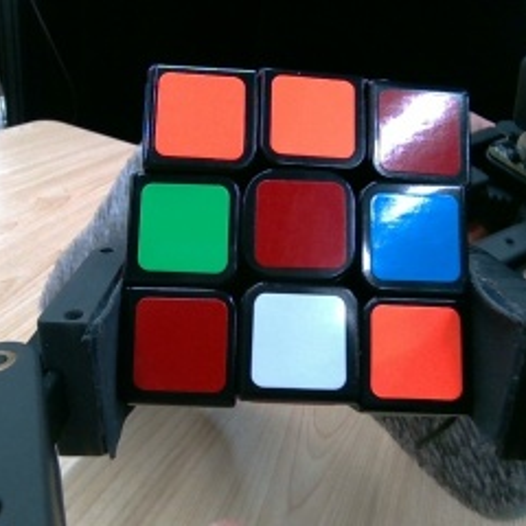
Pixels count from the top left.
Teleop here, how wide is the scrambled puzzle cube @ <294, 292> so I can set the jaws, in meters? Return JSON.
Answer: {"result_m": 0.061}
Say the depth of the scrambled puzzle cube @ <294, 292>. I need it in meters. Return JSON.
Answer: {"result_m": 0.085}
